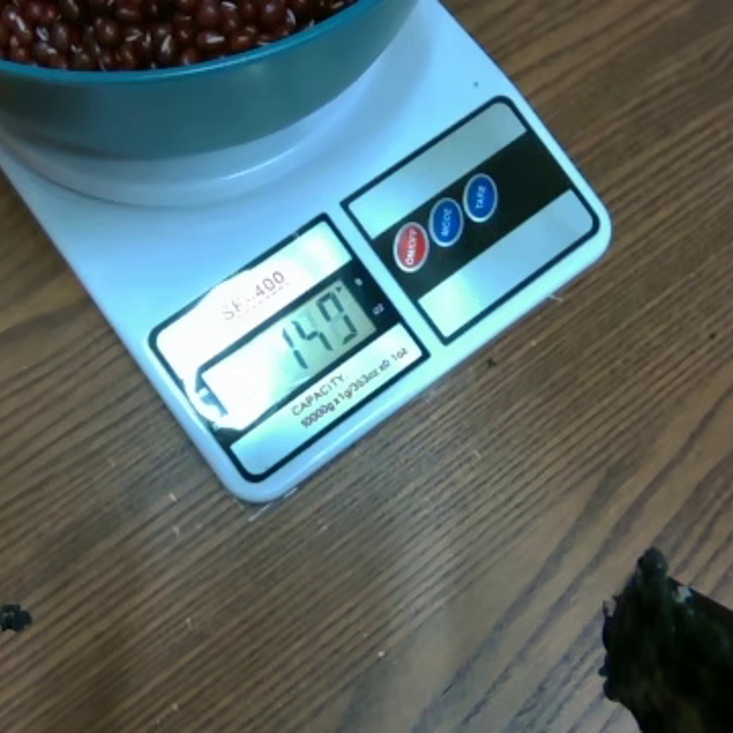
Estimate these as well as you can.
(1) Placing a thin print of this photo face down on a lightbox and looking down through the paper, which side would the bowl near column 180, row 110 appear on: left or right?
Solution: right
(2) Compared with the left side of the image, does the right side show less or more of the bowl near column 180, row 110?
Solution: less
